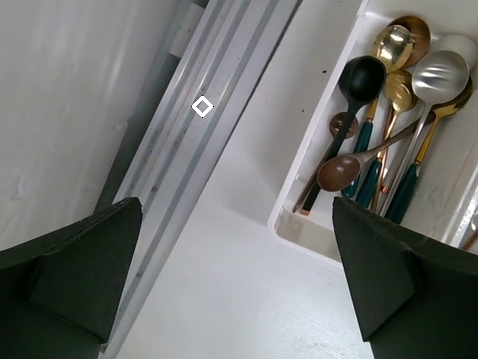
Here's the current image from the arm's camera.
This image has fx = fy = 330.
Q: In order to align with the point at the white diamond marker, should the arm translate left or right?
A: left
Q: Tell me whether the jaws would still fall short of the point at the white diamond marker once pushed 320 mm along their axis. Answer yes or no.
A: no
